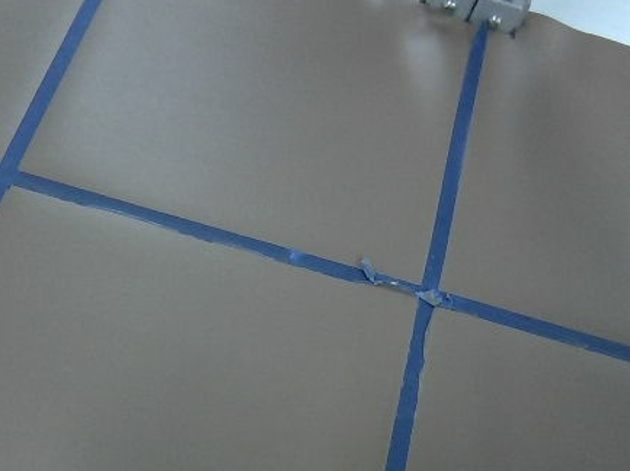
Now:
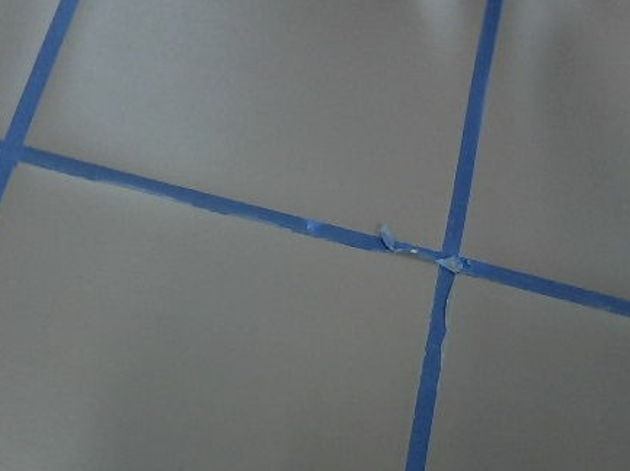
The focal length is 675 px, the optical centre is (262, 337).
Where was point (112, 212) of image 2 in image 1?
[99, 236]
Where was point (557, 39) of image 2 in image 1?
[537, 93]
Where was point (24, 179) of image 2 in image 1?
[15, 202]
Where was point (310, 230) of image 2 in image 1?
[293, 260]
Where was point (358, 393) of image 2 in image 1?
[334, 419]
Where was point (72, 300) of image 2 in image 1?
[53, 317]
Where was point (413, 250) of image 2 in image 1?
[394, 282]
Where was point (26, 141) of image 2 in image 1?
[21, 167]
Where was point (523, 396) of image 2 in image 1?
[500, 428]
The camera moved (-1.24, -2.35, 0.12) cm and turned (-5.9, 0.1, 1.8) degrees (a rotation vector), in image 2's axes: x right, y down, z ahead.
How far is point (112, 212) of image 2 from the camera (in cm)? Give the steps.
Match in image 1: (99, 236)
Lens distortion: small
With the camera's turn undone = (99, 236) rotated by (5.9, -0.1, -1.8) degrees = (90, 169)
Shift in y = 169 − 212 = -43 px
Pixels from centre = 169 − 337 = -168 px
Depth = (focal length × move down − pixels from centre × move ahead) ÷ shift = (675 × (-2.35) − (-168) × 0.12) ÷ (-43) = (-1586.25 − (-20.16)) ÷ (-43) = -1566.09 ÷ (-43) = 36.4 cm
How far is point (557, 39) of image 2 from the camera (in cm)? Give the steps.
Match in image 1: (537, 93)
Lens distortion: small
With the camera's turn undone = (537, 93) rotated by (5.9, -0.1, -1.8) degrees = (539, 2)
Shift in y = 2 − 39 = -37 px
Pixels from centre = 2 − 337 = -335 px
Depth = (focal length × move down − pixels from centre × move ahead) ÷ shift = (675 × (-2.35) − (-335) × 0.12) ÷ (-37) = (-1586.25 − (-40.2)) ÷ (-37) = -1546.05 ÷ (-37) = 41.8 cm
